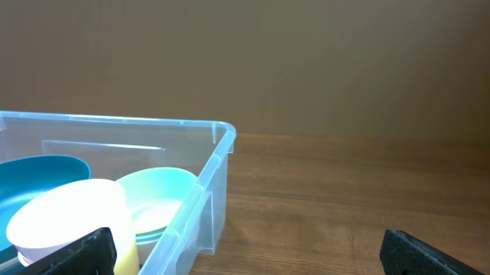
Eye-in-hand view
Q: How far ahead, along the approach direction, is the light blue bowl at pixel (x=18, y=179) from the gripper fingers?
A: 24.5 cm
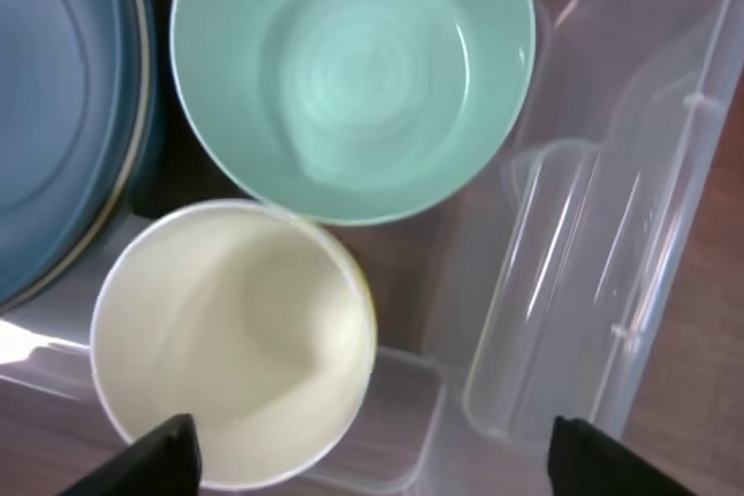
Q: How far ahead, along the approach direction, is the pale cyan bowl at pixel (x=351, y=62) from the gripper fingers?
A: 16.0 cm
